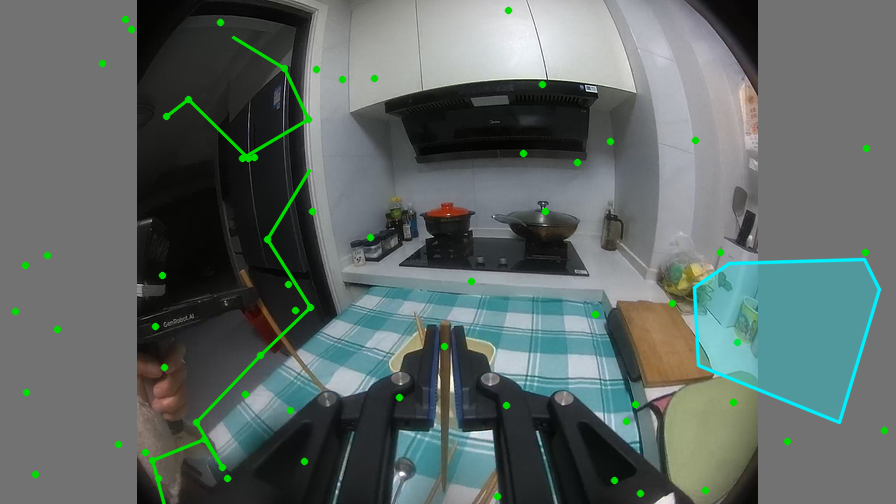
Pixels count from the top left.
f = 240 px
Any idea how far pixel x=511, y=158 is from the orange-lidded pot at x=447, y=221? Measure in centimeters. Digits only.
50.8
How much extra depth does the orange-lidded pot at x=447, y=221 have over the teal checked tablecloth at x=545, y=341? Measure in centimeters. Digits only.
44.8
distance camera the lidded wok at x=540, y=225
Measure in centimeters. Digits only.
81.4
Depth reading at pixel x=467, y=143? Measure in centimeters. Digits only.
105.6
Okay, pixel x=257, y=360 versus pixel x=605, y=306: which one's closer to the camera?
pixel x=605, y=306
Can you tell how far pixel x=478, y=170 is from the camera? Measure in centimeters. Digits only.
119.0
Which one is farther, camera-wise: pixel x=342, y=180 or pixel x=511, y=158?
pixel x=511, y=158
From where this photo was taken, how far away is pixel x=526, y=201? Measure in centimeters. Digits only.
117.4
